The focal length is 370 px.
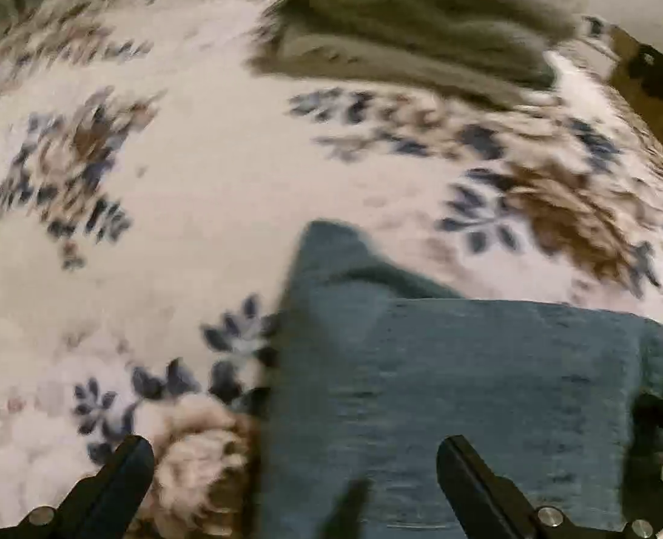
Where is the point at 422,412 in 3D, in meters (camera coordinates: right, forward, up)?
(0.041, 0.150, -0.061)

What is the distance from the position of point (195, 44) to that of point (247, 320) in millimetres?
389

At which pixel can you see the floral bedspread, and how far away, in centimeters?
(181,235), 23.1 centimeters

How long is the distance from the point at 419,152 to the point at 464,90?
0.472ft

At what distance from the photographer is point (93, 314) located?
0.647 feet

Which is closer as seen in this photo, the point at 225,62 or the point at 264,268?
the point at 264,268

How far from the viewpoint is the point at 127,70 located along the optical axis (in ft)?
1.162

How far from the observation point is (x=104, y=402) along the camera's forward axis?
17.2 centimetres

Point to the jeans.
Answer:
(411, 405)

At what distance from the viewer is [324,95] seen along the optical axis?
1.056 ft

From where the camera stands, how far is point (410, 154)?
0.284m

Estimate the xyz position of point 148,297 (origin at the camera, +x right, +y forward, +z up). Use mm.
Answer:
(-111, 207, -15)

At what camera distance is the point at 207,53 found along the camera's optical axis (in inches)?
14.64

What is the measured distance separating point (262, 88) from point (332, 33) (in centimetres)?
9.4

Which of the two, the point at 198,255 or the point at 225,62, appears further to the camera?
the point at 225,62

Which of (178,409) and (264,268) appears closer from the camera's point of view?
(178,409)

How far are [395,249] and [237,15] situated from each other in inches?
18.30

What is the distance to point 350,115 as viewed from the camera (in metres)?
0.307

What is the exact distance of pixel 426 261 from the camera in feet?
0.770
